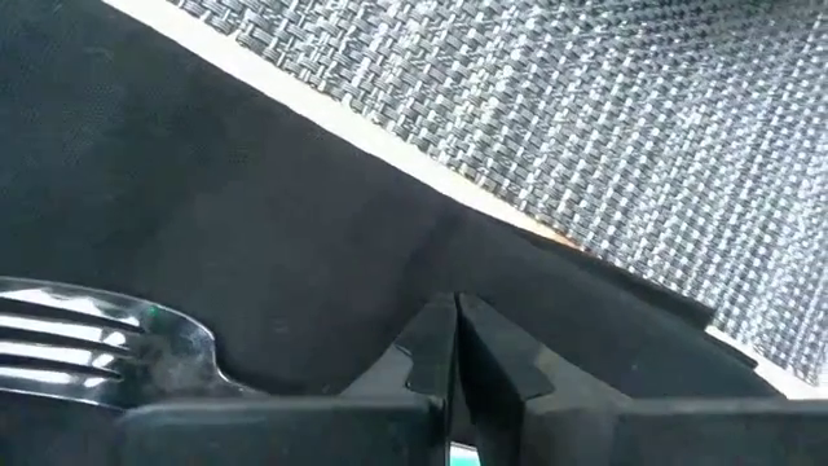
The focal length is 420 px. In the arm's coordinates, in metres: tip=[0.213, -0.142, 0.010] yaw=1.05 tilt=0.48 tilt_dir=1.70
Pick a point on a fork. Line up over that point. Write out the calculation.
Fork: at (89, 343)
Going straight down, the gripper lands at: (416, 291)
Error right in the image ≈ -0.090 m
Error up in the image ≈ -0.009 m
Image right, in the arm's axes = (cos(yaw), sin(yaw)) = (cos(1.05), sin(1.05)) = (0.498, 0.867)
Image up, in the arm's axes = (-sin(yaw), cos(yaw)) = (-0.867, 0.498)
Move = error right × image right + error up × image up = -0.090 × (0.498, 0.867) + (-0.009) × (-0.867, 0.498) = (-0.037, -0.083) m
New position = tip + move = (0.213, -0.142) + (-0.037, -0.083) = (0.176, -0.225) m
Distance to move = √((-0.037)² + (-0.083)²) = 0.091 m
Lined up to begin with (within 0.02 m)? 0.091 ≥ 0.02, so no
